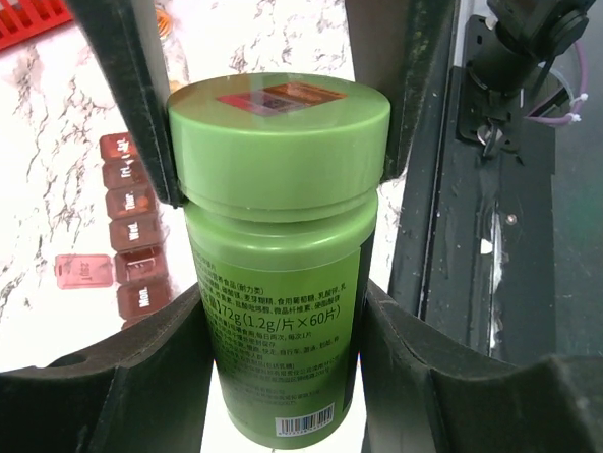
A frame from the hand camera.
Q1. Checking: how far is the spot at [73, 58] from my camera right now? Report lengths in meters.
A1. The spot at [73, 58] sits about 0.420 meters away.

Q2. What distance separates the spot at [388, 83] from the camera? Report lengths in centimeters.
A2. Maybe 9.0 centimeters.

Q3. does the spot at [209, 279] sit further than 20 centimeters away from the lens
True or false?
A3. False

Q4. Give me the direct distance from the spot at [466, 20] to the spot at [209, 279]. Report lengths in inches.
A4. I'd say 21.9 inches.

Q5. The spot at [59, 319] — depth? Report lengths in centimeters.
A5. Estimated at 31.5 centimeters.

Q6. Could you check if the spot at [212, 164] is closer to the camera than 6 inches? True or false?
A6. True

